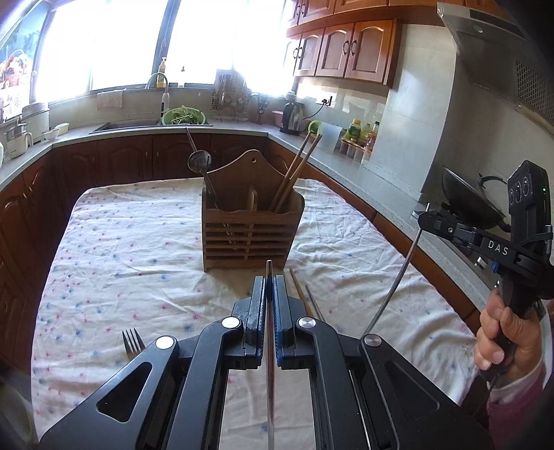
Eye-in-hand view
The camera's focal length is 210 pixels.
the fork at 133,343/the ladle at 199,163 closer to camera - the fork
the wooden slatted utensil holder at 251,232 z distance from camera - 31.6 centimeters
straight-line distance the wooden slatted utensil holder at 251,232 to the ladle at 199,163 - 12.6 centimeters
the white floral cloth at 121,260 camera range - 31.0 centimeters
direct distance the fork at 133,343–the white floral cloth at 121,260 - 16.6 centimeters
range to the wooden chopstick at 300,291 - 33.9 centimeters
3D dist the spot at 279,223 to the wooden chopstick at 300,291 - 11.8 centimeters
